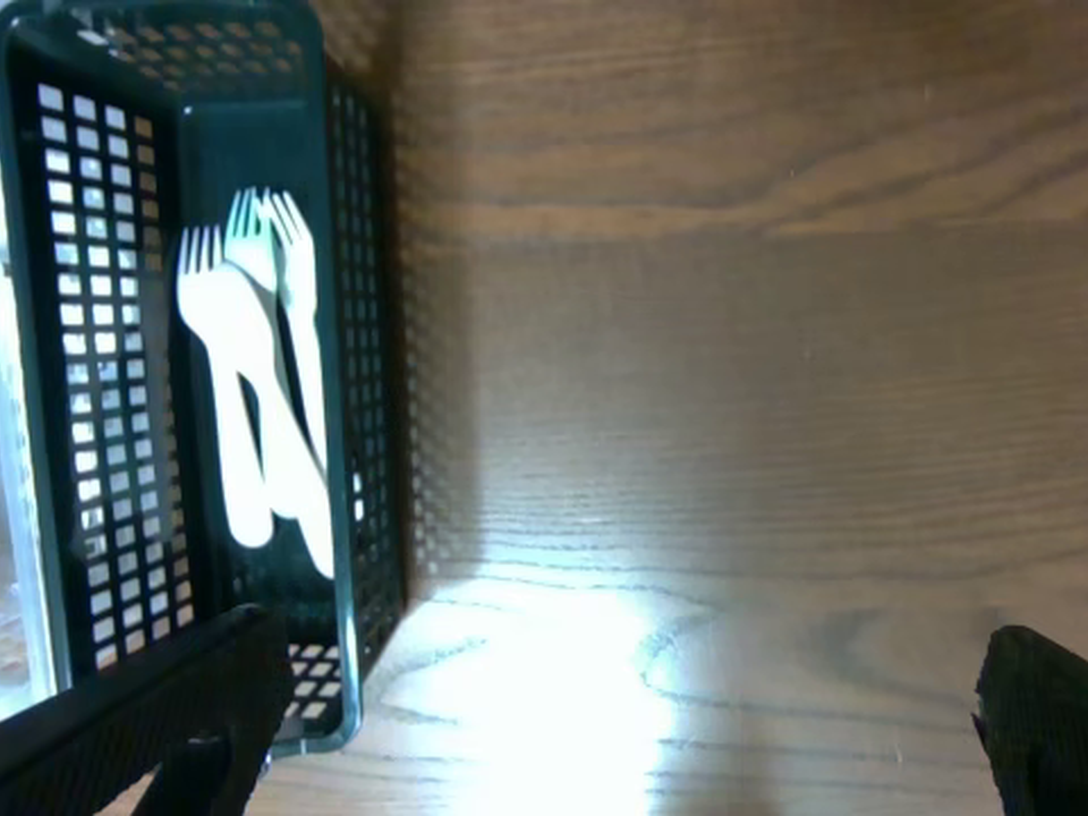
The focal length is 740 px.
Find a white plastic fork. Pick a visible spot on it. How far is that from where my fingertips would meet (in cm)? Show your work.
Where the fingertips would meet: pixel (626, 675), depth ≈ 9.5 cm
White plastic fork: pixel (243, 488), depth ≈ 36.1 cm
Ahead = object depth - fingertip depth = 36.1 - 9.5 = 26.6 cm
Right of the fingertips ≈ -18.9 cm
Down from the fingertips ≈ 0.7 cm
Distance = sqrt(ahead^2 + right^2 + down^2) = sqrt(26.6^2 + (-18.9)^2 + 0.7^2) = 32.6 cm
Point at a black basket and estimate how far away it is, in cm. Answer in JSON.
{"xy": [173, 103], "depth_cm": 33.9}
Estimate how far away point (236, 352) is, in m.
0.346
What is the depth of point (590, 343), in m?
0.351
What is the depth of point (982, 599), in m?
0.348
